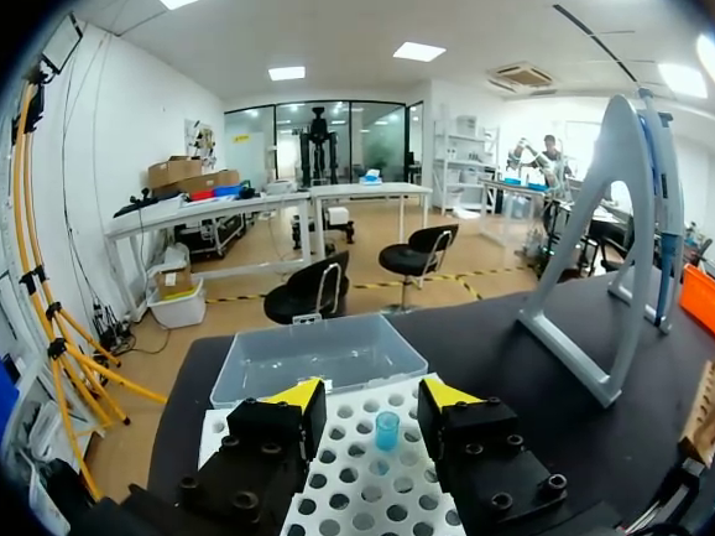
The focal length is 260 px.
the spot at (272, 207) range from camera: 4.8 feet
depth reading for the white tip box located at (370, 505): 0.2 feet
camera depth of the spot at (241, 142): 15.8 feet
